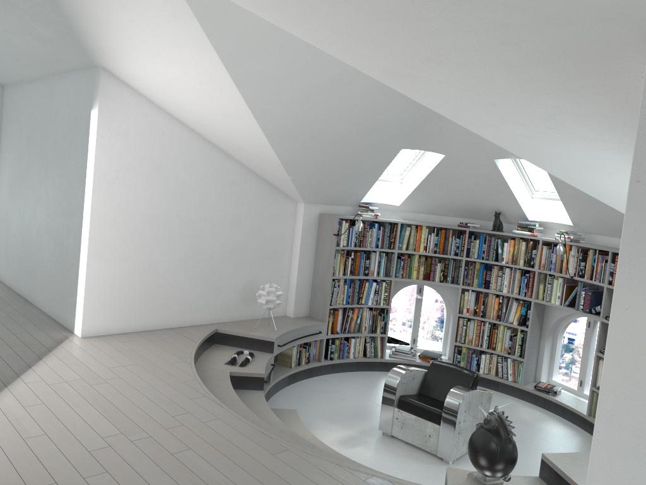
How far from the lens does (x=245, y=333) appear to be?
623 centimetres

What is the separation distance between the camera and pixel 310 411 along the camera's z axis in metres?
5.99

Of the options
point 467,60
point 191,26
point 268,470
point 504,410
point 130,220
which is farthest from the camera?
point 504,410

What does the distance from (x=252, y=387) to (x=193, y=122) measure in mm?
2738

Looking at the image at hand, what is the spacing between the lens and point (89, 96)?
5445 millimetres

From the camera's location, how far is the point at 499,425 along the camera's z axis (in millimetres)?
3623

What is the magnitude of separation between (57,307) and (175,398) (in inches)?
96.3

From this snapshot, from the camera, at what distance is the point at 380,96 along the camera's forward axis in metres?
5.21

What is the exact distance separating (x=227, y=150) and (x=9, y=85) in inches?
139

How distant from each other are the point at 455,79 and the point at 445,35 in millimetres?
377

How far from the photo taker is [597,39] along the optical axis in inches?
93.9

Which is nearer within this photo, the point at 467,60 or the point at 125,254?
the point at 467,60

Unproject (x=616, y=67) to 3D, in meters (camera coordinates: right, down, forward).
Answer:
(1.31, -0.71, 2.50)

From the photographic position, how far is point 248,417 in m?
4.45

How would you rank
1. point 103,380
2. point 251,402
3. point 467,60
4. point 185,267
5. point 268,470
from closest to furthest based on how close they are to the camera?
point 467,60 < point 268,470 < point 103,380 < point 251,402 < point 185,267

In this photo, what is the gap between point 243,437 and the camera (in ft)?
12.2

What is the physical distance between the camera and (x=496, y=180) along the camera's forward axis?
22.3 ft

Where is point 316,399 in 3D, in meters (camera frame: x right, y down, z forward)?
(-0.08, 1.97, 6.34)

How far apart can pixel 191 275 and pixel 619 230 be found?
15.8 feet

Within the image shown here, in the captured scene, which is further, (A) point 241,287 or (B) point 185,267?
(A) point 241,287

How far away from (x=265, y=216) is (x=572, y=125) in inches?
170

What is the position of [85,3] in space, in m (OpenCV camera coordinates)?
(-1.74, -1.63, 4.11)

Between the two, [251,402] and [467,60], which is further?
[251,402]
